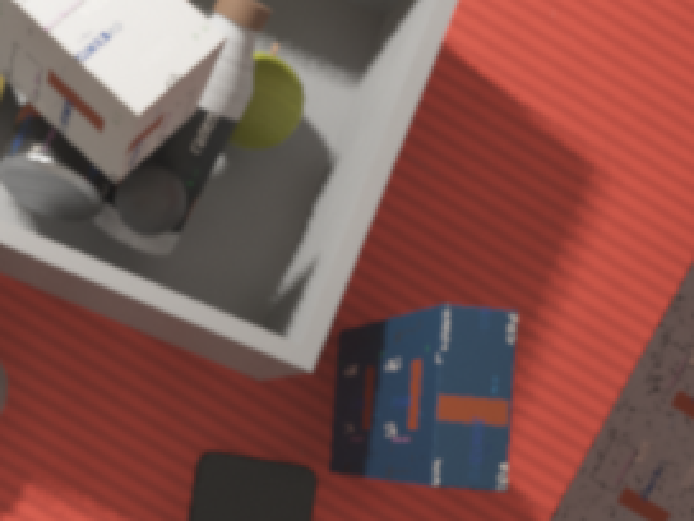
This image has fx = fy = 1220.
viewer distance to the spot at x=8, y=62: 65 centimeters
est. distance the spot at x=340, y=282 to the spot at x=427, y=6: 17 centimeters
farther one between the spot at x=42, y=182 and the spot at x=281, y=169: the spot at x=281, y=169
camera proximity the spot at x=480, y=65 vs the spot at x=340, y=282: the spot at x=340, y=282
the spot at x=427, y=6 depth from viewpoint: 73 centimeters
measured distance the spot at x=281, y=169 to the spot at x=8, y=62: 21 centimeters
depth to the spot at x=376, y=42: 83 centimeters
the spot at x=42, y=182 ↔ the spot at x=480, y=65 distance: 31 centimeters
